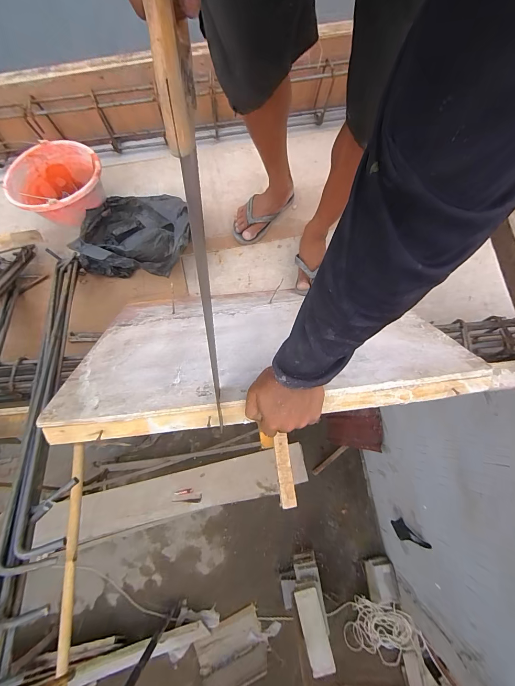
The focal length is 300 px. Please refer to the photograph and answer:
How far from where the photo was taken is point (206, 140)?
37.94 inches

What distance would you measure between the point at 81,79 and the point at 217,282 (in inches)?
26.43

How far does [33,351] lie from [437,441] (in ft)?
7.071

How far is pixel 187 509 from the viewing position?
2240mm

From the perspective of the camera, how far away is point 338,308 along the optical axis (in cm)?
25.3

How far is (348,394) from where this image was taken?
455 mm

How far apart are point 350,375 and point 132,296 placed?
63.0 centimetres

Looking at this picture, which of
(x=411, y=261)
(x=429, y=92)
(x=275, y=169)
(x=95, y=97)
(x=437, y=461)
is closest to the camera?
(x=429, y=92)

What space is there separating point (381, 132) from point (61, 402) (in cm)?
52.9

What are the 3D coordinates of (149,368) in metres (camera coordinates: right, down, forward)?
(-0.194, 0.046, 0.540)

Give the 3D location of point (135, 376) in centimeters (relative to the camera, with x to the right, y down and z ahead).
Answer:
(-21.1, 5.8, 52.4)

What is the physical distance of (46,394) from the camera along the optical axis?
0.540 meters

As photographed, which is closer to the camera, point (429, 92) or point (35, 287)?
point (429, 92)

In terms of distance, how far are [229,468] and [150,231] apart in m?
2.005

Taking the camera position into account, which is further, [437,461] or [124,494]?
[124,494]

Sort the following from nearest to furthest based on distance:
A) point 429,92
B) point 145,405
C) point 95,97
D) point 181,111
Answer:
point 429,92
point 181,111
point 145,405
point 95,97

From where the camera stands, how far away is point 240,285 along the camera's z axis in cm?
85.4

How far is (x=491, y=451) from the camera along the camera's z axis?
1.417 meters

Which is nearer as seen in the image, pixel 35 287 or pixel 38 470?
pixel 38 470

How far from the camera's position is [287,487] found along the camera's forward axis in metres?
0.761

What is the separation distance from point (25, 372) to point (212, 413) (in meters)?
0.482

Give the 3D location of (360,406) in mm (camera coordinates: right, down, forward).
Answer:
(164, 100, 468)

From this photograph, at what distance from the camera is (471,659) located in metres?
1.776
